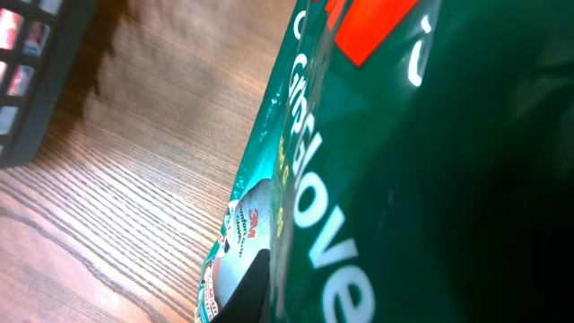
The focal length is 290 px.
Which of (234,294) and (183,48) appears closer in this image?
(234,294)

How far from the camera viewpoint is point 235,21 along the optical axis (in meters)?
0.267

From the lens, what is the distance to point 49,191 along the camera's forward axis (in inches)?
11.87

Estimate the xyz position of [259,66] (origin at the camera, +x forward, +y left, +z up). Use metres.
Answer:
(0.267, 0.026, 0.088)

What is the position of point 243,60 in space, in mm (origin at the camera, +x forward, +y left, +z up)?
(269, 41, 94)

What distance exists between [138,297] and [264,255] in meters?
0.281

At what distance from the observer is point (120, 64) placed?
11.10 inches

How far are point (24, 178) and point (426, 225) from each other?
0.395 m

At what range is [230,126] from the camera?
274mm

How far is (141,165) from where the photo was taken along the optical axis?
28.7 cm

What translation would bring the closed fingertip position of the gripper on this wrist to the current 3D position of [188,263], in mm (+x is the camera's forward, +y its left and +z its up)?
(194, 98, -67)

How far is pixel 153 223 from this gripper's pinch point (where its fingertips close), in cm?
23.7

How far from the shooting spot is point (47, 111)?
0.277 metres

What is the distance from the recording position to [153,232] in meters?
0.291

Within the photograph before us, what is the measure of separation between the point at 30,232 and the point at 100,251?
0.084 meters

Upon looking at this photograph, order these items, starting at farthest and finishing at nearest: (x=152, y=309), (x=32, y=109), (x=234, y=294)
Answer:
1. (x=152, y=309)
2. (x=32, y=109)
3. (x=234, y=294)

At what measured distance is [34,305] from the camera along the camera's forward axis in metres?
0.315

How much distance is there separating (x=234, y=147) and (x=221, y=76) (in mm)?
67

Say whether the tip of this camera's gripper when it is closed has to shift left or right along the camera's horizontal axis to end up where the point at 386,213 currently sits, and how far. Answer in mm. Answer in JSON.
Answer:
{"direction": "right", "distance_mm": 17}

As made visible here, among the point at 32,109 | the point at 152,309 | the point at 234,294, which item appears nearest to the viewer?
the point at 234,294

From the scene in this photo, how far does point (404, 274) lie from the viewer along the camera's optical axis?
45mm

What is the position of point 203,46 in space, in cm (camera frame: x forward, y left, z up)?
(27.2, 7.9, 10.9)

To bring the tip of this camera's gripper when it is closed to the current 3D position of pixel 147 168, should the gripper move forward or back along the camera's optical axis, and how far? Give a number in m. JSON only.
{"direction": "forward", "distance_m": 0.191}

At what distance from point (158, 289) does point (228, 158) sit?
0.155 meters

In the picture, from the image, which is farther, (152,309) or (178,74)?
(152,309)

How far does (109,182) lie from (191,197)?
0.288 feet
